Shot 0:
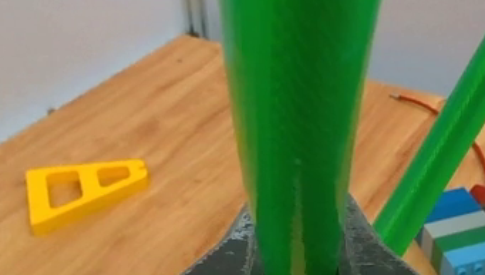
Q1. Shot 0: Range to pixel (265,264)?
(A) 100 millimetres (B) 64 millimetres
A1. A

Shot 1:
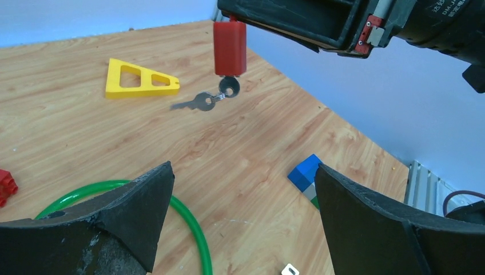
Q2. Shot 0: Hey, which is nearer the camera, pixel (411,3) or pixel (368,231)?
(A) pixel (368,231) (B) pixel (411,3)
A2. A

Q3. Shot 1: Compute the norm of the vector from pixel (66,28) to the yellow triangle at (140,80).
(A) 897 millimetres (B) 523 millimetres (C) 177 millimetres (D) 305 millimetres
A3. C

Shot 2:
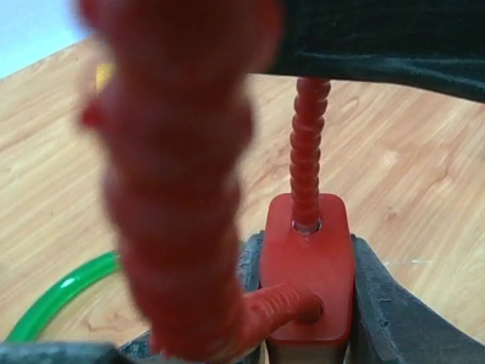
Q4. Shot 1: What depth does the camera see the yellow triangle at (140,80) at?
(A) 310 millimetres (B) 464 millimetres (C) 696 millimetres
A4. B

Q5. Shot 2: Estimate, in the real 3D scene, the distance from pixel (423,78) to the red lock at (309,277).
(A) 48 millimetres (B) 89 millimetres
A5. A

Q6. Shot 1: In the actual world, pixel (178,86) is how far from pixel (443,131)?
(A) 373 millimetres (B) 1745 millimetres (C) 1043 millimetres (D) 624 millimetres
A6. D

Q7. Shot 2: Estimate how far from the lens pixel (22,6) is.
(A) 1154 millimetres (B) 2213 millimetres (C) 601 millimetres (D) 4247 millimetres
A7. C

